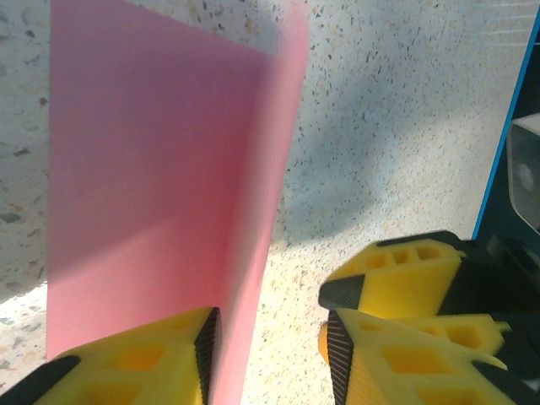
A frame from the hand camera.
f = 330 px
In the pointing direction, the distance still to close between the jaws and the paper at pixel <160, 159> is 0.038 meters.
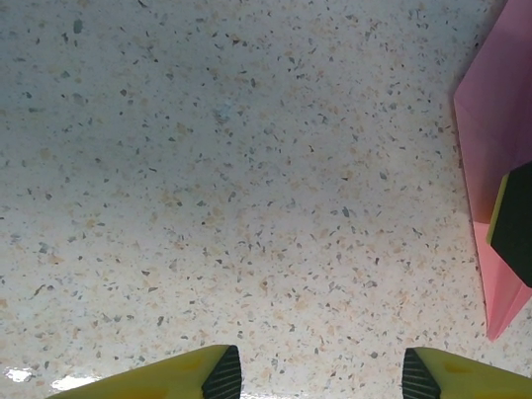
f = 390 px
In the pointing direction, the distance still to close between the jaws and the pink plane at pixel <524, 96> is 0.157 meters.
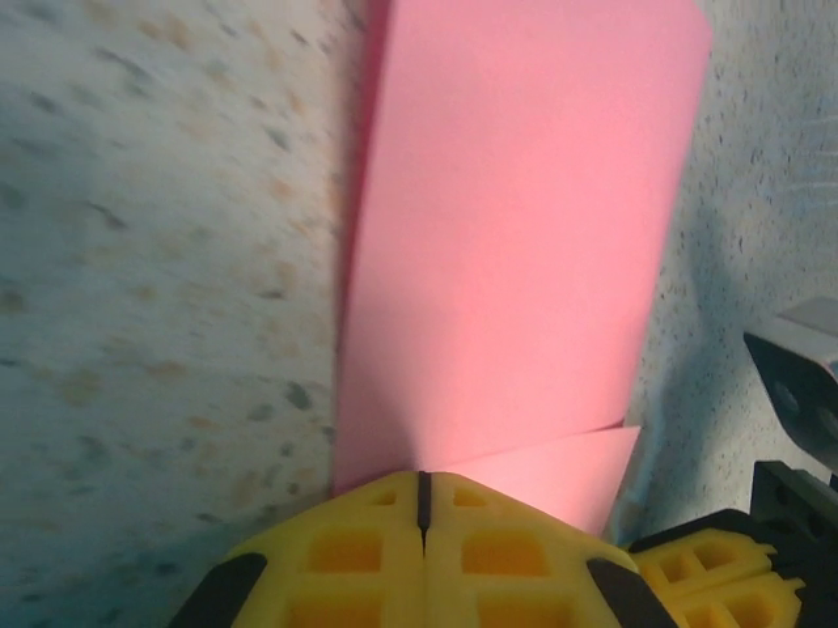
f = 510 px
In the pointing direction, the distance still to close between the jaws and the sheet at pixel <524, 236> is 0.033 meters.
